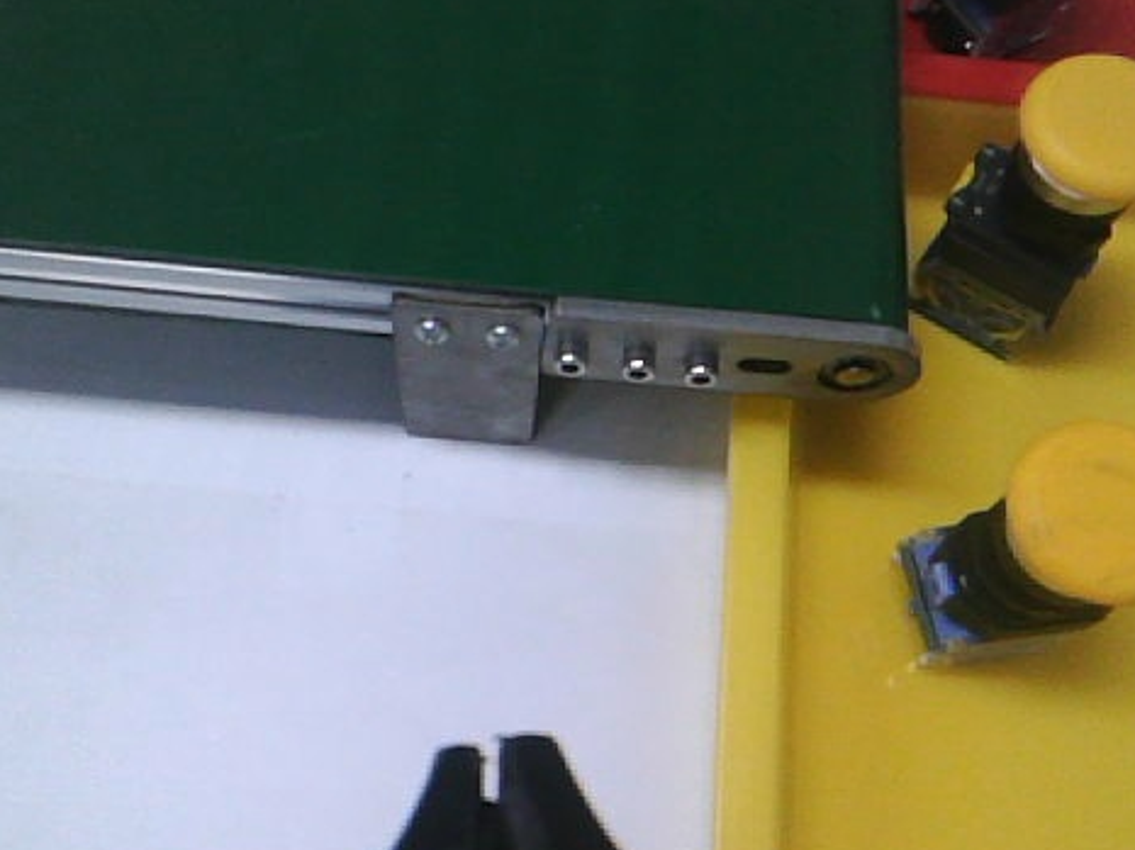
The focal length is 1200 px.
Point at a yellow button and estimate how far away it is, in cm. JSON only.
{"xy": [1102, 500], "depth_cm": 23.4}
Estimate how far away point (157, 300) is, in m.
0.262
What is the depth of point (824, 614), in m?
0.302
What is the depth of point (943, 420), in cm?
32.2
